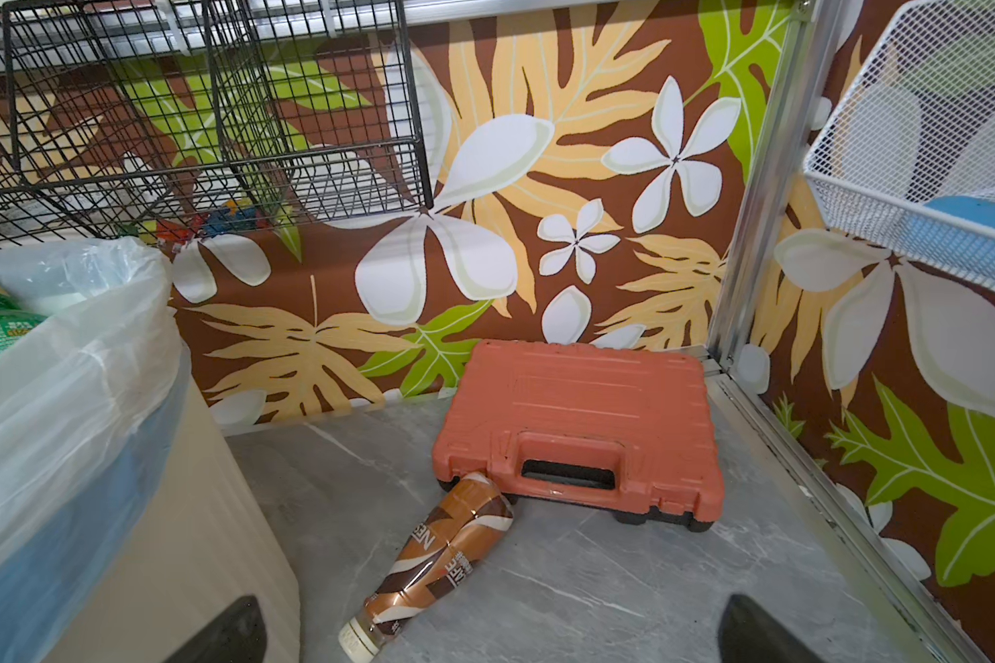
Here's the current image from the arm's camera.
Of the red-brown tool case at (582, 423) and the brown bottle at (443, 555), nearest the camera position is the brown bottle.
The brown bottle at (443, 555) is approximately 4.9 centimeters in width.
